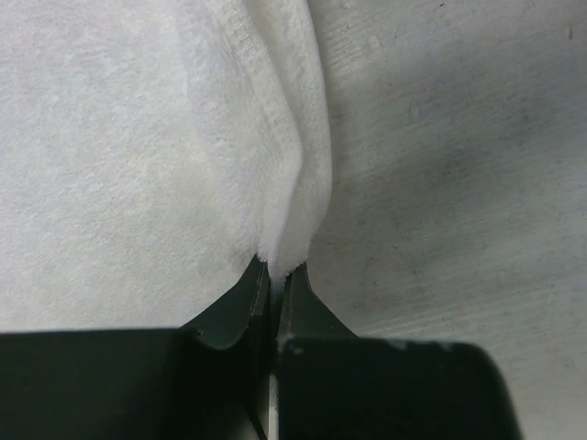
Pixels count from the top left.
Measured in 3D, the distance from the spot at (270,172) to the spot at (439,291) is 9.0 cm.
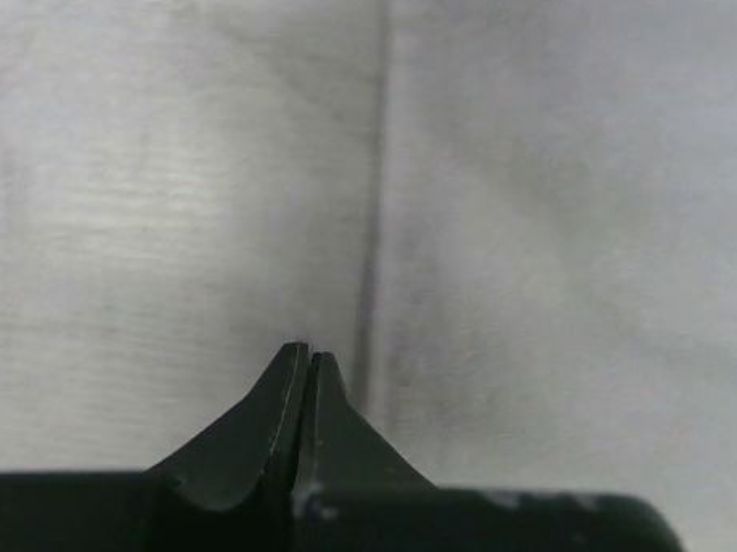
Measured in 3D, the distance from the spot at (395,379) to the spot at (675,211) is 7.1 cm.
